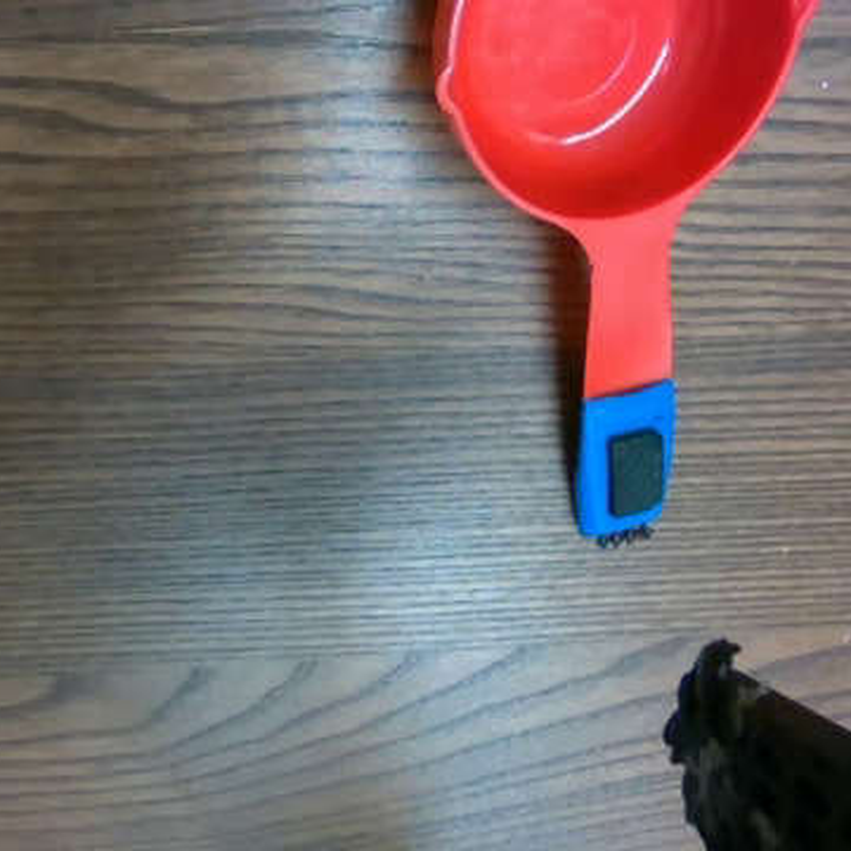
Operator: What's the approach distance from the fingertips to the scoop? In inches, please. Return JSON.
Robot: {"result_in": 4.2}
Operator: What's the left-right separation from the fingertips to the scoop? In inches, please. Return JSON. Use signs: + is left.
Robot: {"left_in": -2.4}
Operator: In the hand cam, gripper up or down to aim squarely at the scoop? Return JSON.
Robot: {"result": "up"}
